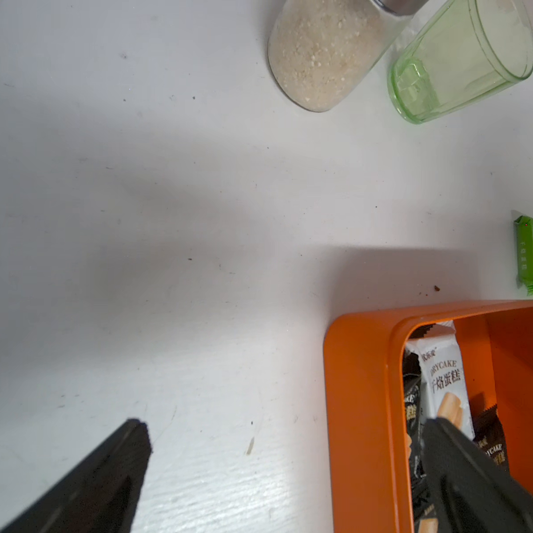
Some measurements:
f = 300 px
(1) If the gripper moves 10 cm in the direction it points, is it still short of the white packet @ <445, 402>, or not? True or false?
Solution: false
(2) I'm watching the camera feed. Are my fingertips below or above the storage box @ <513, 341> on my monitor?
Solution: below
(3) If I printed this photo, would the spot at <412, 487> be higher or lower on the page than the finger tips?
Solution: lower
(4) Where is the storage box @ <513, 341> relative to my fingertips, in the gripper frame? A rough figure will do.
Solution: right 19 cm, then down 9 cm, then forward 14 cm
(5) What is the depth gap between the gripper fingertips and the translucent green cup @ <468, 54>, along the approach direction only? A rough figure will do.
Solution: 16 cm
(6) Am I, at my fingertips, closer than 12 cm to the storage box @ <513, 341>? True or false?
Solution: false
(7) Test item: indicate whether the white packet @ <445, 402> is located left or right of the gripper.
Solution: right
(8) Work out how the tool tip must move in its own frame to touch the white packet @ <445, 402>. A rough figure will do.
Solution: right 10 cm, then down 7 cm, then forward 7 cm
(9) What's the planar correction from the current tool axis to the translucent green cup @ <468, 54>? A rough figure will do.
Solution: right 12 cm, then up 11 cm
